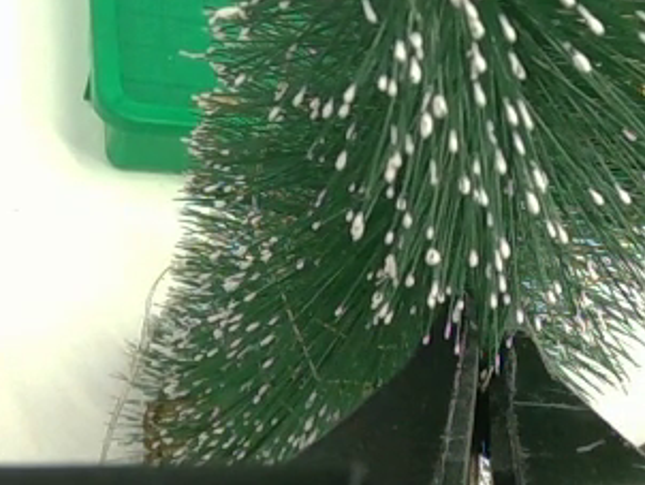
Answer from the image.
[request] Compute the depth of the point at (618,404) in camera coordinates. (Unit: meters)
[reply] About 0.489 m from the camera.
[request] need distance the point at (56,458) to the point at (282,122)
(Unit: meters)
[reply] 0.263 m
[request] Not the pixel distance, the real one: how far is the point at (470,163) from the point at (381,124)? (Unit: meters)
[reply] It's about 0.017 m.
[request] Let me know the depth of the point at (470,163). (Unit: meters)
[reply] Roughly 0.122 m.
